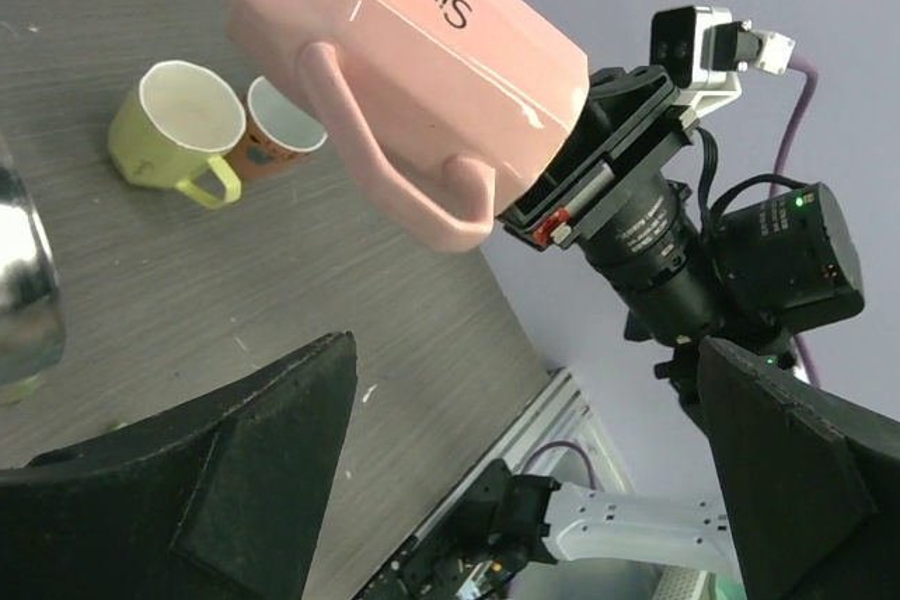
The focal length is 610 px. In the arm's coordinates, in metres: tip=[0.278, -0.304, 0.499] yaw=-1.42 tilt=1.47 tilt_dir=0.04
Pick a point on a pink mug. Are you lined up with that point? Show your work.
Pink mug: pixel (393, 39)
Going straight down, the gripper lands at: (28, 535)
Gap right in the picture ≈ -0.037 m, after correcting for the viewing angle (in raw pixels, the point is right of the landing spot)
Gap up in the picture ≈ 0.101 m
Picture right, in the arm's axes = (cos(yaw), sin(yaw)) = (cos(-1.42), sin(-1.42)) = (0.150, -0.989)
Picture up, in the arm's axes = (-sin(yaw), cos(yaw)) = (0.989, 0.150)
Move = gap right × picture right + gap up × picture up = -0.037 × (0.150, -0.989) + 0.101 × (0.989, 0.150) = (0.094, 0.052) m
Target = tip + move = (0.278, -0.304) + (0.094, 0.052) = (0.372, -0.252) m
Length of the move = √(0.094² + 0.052²) = 0.107 m
Lined up (within 0.02 m)? 0.107 ≥ 0.02, so no
